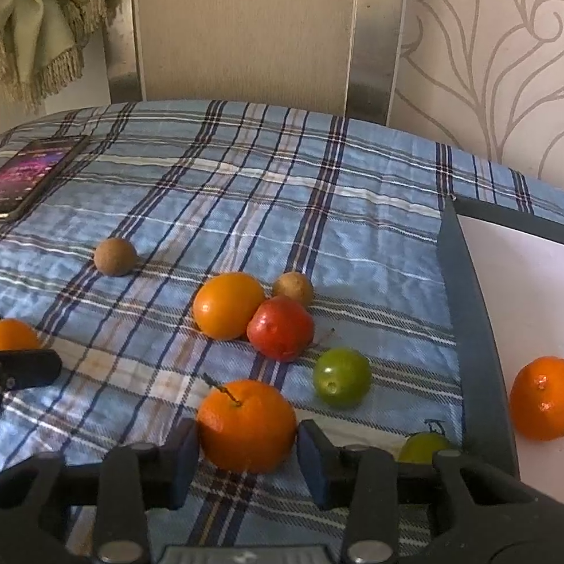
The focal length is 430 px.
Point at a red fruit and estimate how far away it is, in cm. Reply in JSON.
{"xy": [279, 331], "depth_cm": 19.4}
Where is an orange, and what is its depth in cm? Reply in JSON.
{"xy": [547, 393], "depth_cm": 15.2}
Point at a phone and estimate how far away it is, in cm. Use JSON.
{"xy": [11, 191], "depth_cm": 32.8}
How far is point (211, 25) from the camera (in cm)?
43.8
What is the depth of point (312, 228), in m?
0.289
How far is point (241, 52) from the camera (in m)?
0.455
